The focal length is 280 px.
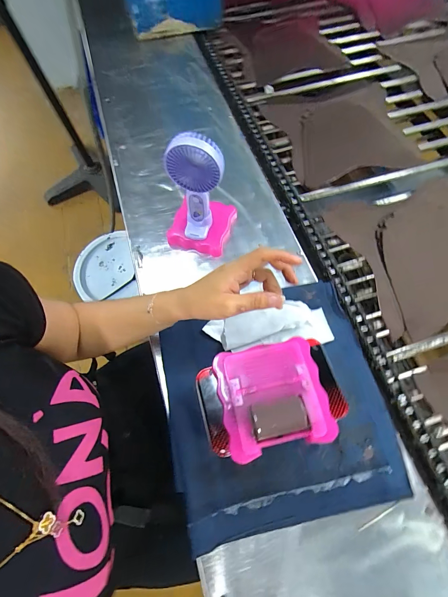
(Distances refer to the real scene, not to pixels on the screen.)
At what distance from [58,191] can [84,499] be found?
1646mm

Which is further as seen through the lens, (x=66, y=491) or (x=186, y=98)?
(x=186, y=98)

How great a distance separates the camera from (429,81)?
0.836 meters

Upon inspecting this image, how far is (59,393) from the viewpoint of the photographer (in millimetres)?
256

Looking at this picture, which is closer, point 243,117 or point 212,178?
point 212,178

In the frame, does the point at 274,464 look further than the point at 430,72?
No

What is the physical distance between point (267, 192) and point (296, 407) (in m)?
0.414

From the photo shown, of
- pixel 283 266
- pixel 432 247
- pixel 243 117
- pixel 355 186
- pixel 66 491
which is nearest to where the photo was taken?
pixel 66 491

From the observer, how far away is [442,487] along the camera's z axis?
381 millimetres

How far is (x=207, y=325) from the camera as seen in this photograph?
0.447 m

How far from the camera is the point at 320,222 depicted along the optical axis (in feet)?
1.812

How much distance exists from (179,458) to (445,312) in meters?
0.485

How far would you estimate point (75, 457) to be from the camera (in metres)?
0.241

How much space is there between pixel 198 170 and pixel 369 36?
850mm

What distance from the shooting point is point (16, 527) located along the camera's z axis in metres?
0.183

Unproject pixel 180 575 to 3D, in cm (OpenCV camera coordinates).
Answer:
(-7.6, 47.8, 49.0)

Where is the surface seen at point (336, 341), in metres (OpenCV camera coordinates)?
(0.169, 0.066, 0.428)

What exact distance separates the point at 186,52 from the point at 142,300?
783 millimetres

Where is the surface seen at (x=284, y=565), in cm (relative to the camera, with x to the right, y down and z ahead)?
(7.2, 32.1, 34.2)

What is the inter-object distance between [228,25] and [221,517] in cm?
118.0

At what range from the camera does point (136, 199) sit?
0.561 m

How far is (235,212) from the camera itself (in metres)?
0.523

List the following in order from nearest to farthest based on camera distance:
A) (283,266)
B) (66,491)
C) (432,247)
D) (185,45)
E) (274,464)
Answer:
(66,491), (283,266), (274,464), (432,247), (185,45)
